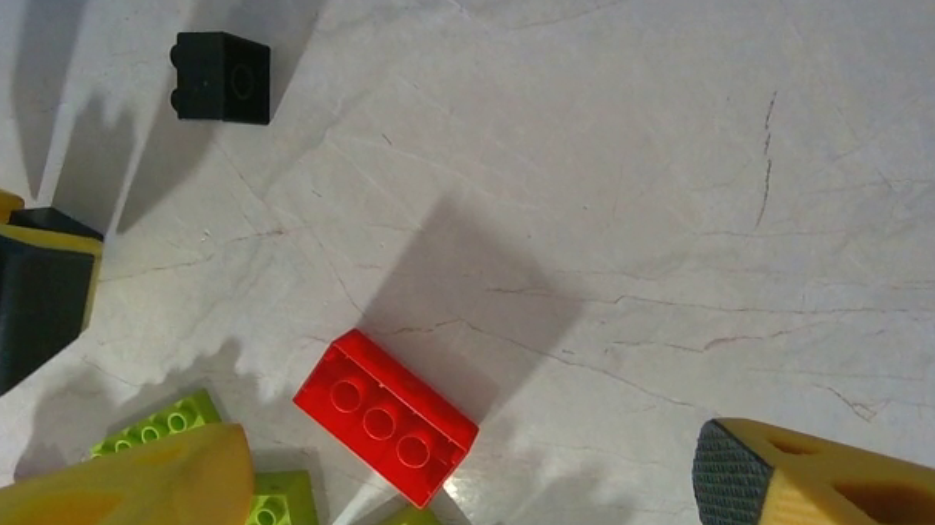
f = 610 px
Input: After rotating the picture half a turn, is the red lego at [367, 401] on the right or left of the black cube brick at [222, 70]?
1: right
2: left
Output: 2
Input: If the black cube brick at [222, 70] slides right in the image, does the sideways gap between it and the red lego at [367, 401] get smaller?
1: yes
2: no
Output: 1
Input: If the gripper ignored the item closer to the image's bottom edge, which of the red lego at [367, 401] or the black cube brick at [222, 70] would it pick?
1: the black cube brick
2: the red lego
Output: 1
